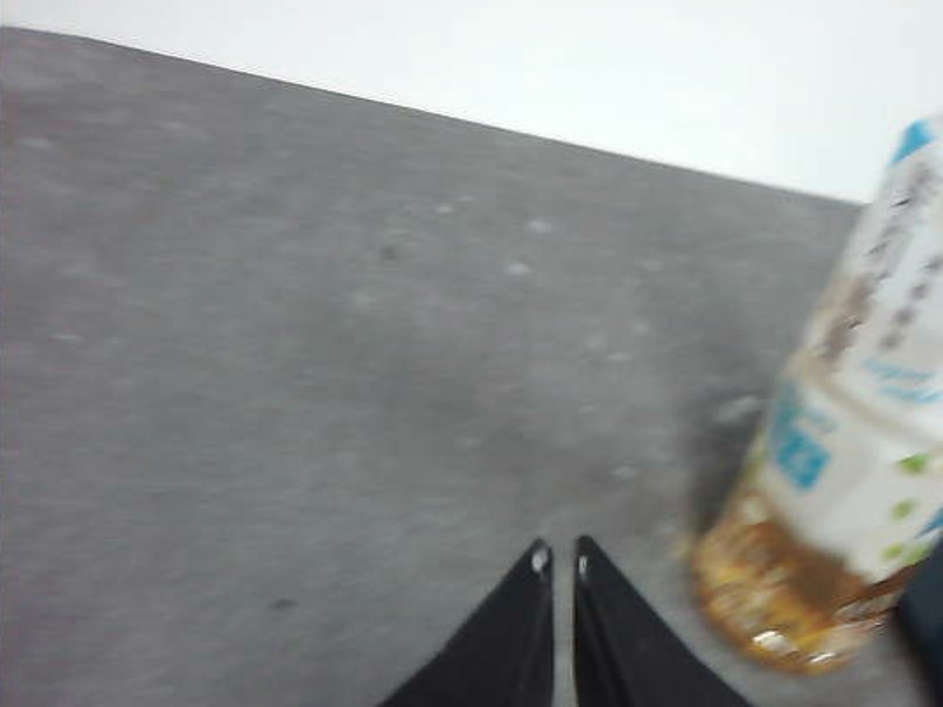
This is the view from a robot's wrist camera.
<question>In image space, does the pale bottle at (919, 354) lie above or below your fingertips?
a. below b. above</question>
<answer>b</answer>
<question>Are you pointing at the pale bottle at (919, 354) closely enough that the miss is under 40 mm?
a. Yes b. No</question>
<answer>b</answer>
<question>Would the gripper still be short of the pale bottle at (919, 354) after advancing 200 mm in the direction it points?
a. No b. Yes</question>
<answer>a</answer>
